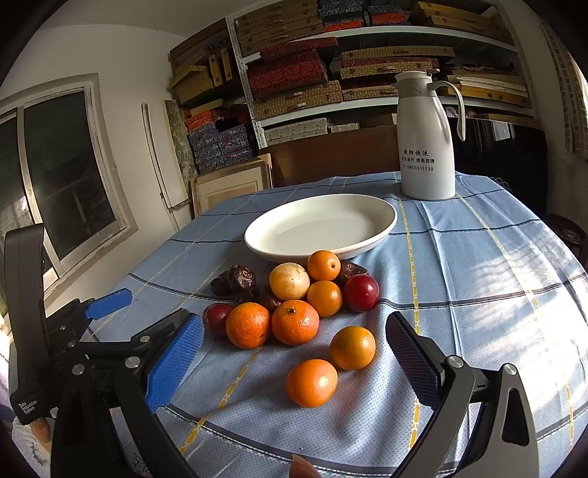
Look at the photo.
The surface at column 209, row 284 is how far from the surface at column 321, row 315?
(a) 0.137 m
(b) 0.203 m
(b) 0.203 m
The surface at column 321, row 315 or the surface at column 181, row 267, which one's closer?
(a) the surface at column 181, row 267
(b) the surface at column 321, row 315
(b) the surface at column 321, row 315
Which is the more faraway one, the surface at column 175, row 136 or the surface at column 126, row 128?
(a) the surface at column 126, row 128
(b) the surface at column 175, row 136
(b) the surface at column 175, row 136
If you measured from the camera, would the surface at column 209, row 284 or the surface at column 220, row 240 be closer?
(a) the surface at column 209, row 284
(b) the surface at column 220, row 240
(a) the surface at column 209, row 284
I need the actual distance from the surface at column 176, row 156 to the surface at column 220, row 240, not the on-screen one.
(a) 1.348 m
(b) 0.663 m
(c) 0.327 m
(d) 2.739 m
(a) 1.348 m
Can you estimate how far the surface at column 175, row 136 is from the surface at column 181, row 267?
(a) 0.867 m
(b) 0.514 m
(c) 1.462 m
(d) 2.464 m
(c) 1.462 m
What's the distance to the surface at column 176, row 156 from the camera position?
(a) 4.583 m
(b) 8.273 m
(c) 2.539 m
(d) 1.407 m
(d) 1.407 m
